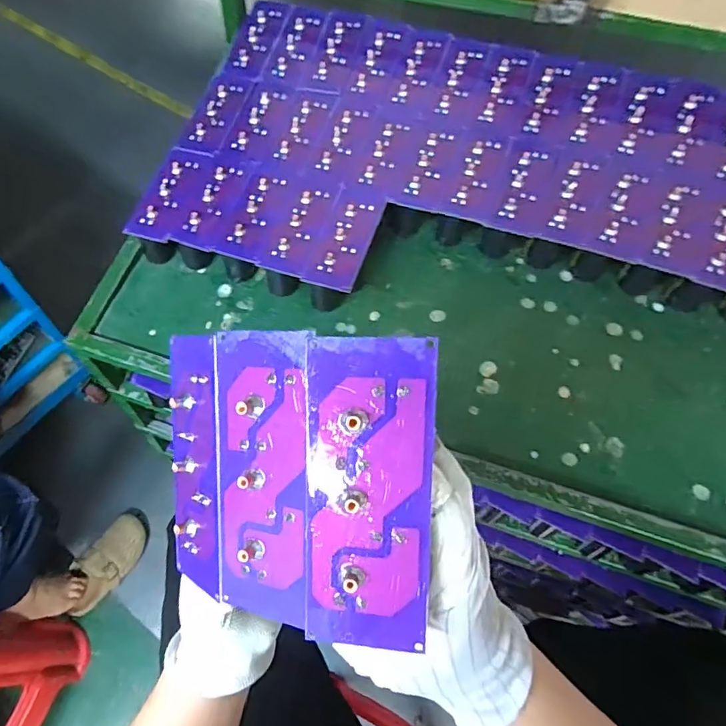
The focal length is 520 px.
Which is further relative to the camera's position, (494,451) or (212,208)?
(212,208)

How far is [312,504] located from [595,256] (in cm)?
53.0

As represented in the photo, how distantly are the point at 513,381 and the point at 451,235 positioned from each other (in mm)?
206

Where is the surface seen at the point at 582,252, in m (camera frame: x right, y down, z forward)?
(0.237, -0.118, 0.631)

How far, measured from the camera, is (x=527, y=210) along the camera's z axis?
0.620 meters

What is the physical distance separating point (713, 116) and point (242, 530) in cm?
74.1

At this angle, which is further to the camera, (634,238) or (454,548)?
(634,238)

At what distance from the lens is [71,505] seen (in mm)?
1158

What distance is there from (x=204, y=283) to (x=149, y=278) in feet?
0.221

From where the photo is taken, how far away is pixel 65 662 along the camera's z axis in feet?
3.042

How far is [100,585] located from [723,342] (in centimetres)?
114.2

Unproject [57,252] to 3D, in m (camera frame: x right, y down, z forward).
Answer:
(-1.263, -0.452, 2.026)

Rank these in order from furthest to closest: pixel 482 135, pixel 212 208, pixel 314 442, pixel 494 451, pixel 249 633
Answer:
1. pixel 482 135
2. pixel 212 208
3. pixel 494 451
4. pixel 249 633
5. pixel 314 442

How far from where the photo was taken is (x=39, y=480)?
111.2 centimetres

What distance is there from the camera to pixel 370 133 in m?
0.665

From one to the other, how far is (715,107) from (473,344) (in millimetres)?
407

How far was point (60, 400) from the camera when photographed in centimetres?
114.2

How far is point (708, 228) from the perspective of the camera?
629 millimetres

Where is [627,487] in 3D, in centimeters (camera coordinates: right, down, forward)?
(25.1, 12.4, 53.0)

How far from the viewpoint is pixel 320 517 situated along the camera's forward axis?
0.223 m

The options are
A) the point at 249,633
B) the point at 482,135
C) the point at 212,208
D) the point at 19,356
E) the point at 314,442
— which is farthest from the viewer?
the point at 19,356

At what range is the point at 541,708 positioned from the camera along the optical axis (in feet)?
1.034

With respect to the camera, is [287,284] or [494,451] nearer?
[494,451]
